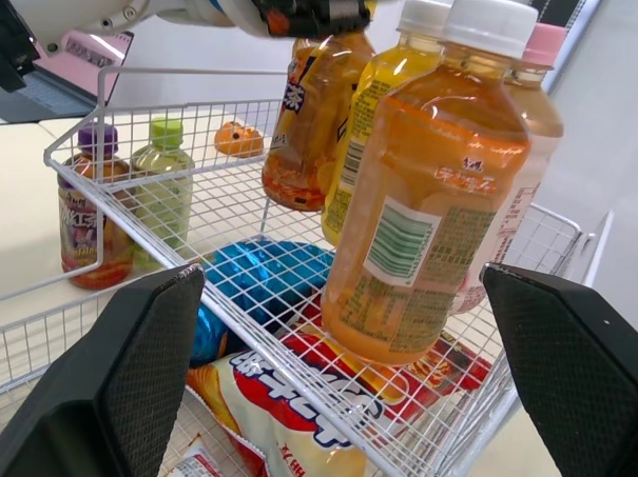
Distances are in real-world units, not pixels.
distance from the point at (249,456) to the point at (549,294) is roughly 24.0 cm
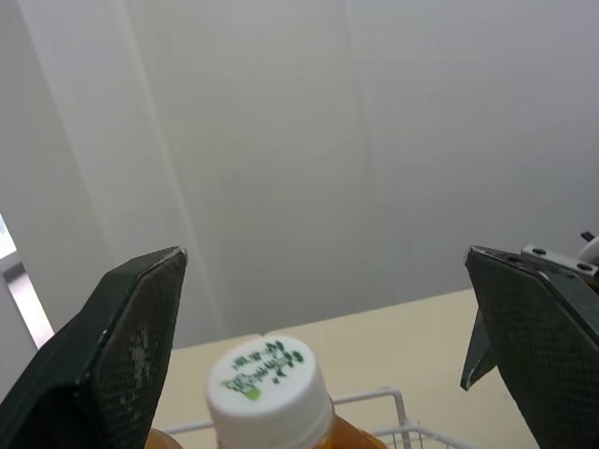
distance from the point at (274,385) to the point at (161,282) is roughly 3.8 cm
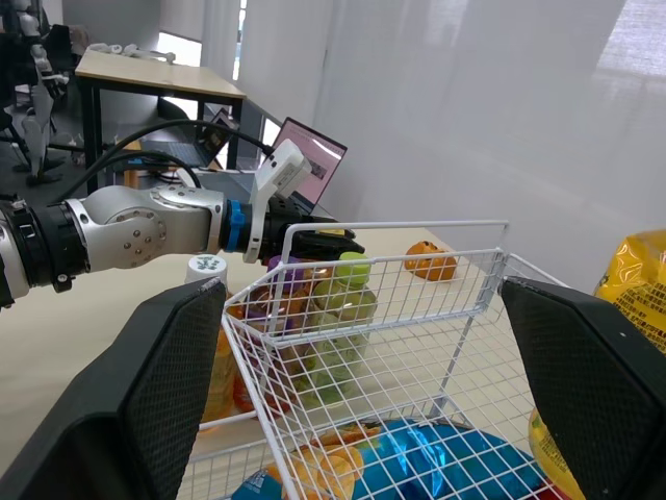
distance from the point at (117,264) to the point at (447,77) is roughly 85.3 cm
